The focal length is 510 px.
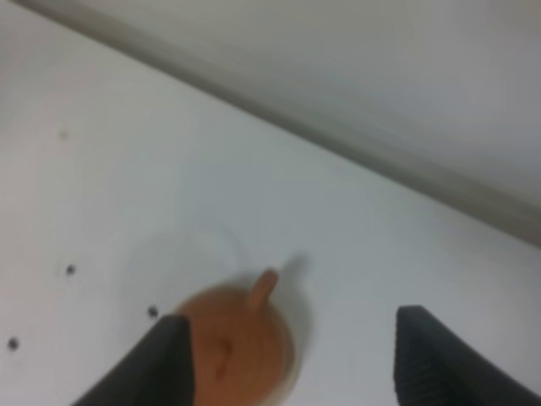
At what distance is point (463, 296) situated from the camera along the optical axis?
425mm

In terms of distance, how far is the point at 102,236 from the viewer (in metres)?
0.43

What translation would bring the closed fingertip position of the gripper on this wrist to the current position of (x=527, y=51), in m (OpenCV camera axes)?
(0.144, -0.118, 0.179)

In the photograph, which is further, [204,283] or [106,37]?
[106,37]

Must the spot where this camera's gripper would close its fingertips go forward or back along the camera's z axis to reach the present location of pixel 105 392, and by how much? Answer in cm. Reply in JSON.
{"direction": "back", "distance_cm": 3.5}

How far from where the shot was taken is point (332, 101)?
459 mm

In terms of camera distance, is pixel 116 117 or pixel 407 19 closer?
pixel 407 19

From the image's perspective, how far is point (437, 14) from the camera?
12.01 inches

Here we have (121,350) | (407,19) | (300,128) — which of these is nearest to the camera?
(407,19)

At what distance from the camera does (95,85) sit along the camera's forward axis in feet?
1.55

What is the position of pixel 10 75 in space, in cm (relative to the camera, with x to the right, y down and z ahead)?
(-23.8, -11.7, 47.4)

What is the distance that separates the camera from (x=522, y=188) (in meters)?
0.45

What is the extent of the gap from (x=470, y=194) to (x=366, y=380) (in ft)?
0.64

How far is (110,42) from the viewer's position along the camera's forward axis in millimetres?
535

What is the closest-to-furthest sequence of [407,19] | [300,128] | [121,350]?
[407,19] < [121,350] < [300,128]

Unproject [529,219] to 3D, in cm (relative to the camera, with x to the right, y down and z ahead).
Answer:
(23.4, 1.4, 47.3)

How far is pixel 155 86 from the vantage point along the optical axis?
472mm

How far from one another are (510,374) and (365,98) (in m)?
0.25

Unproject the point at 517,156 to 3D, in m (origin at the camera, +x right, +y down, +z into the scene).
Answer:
(0.192, -0.038, 0.408)

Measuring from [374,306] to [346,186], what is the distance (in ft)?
0.34

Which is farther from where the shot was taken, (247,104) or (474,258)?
(247,104)

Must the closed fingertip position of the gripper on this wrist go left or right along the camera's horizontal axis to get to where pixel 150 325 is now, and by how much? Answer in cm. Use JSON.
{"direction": "left", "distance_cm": 10.0}

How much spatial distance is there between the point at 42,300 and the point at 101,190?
3.94 inches

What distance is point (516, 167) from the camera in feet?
1.39

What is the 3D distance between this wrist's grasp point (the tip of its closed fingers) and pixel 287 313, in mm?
302

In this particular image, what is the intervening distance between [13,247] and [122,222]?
89 millimetres

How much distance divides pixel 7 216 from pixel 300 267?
25.0cm
